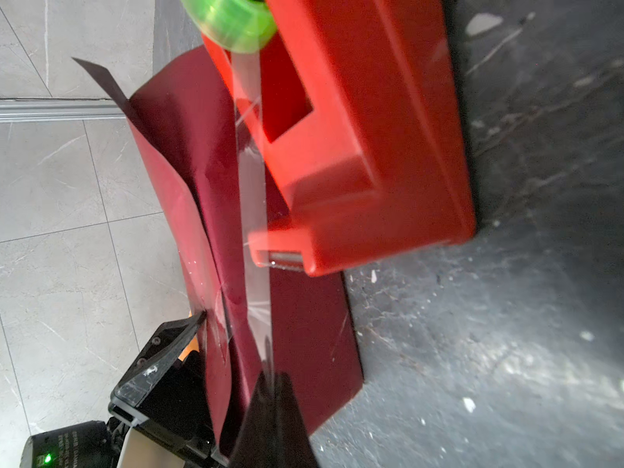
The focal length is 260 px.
How much distance separates the camera from point (263, 443), in cm? -> 6.2cm
the camera and point (225, 340) more than 7.2cm apart? True or false? -> true
Determine whether point (433, 190) or point (19, 66) is closer to the camera. -> point (433, 190)
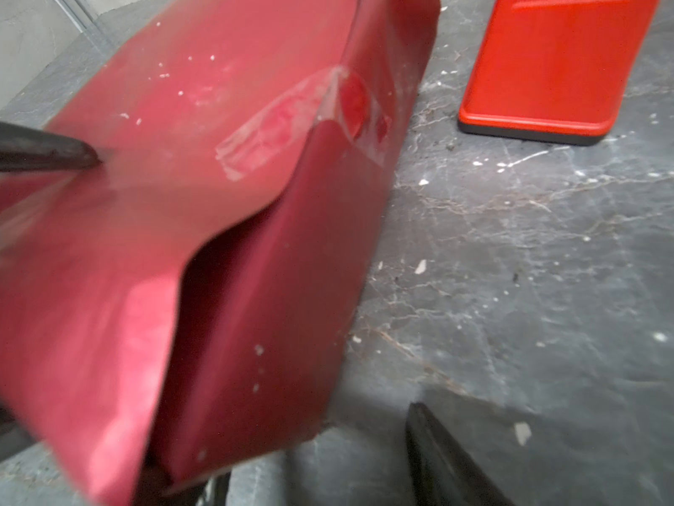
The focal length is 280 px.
How much distance separates the camera from point (658, 83), in cm? -> 14.1cm
the camera and point (565, 464) more than 20cm apart? True or false? -> false
Determine whether point (628, 265) or point (538, 113) is closer to the camera. -> point (628, 265)
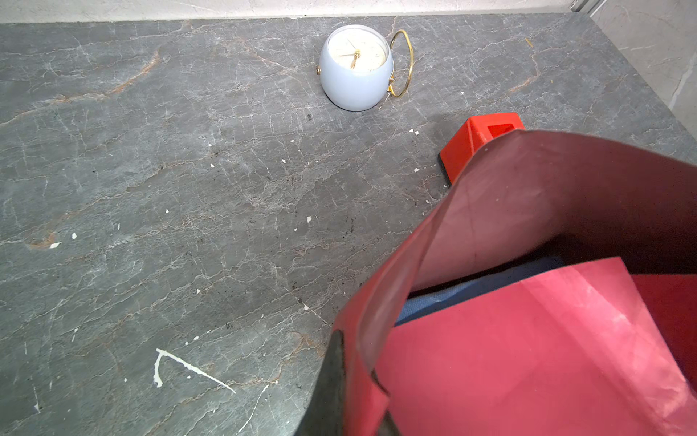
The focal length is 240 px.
How much distance separates the camera from point (492, 96), in cm? -> 35.5cm
the camera and point (83, 187) more than 10cm apart? True or false? -> true
Determine whether point (319, 183) or point (406, 136) is closer to the camera. -> point (319, 183)
